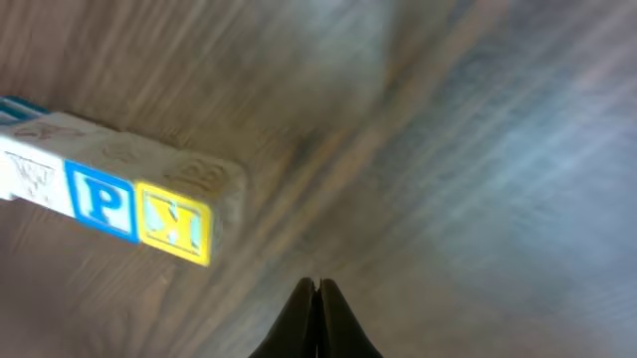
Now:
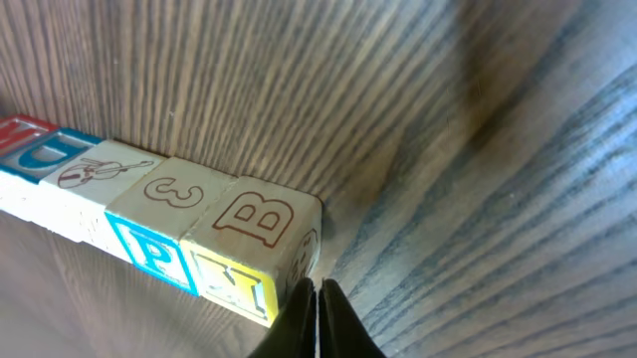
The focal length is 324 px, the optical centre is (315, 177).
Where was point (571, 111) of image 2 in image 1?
[384, 145]
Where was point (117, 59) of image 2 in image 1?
[94, 51]
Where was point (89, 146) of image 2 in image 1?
[33, 114]
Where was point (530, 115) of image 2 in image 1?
[367, 144]
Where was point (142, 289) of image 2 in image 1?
[21, 274]
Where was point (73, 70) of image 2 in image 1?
[40, 47]
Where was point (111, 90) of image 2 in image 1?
[76, 73]
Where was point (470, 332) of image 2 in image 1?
hidden
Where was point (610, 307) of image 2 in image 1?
[404, 267]
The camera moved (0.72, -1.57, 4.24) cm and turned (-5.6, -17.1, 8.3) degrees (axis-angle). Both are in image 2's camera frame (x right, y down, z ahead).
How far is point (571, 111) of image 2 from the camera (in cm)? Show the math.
Match in image 1: (384, 145)
Lens distortion: small
Corrected for the turn = (384, 145) rotated by (5.6, 17.1, -8.3) degrees = (489, 88)
Parallax in x = 489 - 571 = -82 px
Pixels from centre = 489 - 315 = 174 px
Depth = (focal length * move right - pixels from centre * move ahead) / parallax = (324 * 0.72 - 174 * 4.24) / (-82) = (233.28 - 737.76) / (-82) = -504.48 / (-82) = 6.2 cm
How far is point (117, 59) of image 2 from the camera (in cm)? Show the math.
Match in image 1: (94, 51)
Lens distortion: small
Corrected for the turn = (94, 51) rotated by (5.6, 17.1, -8.3) degrees = (194, 58)
Parallax in x = 194 - 117 = 77 px
Pixels from centre = 194 - 315 = -121 px
Depth = (focal length * move right - pixels from centre * move ahead) / parallax = (324 * 0.72 - (-121) * 4.24) / 77 = (233.28 - (-513.04)) / 77 = 746.32 / 77 = 9.7 cm
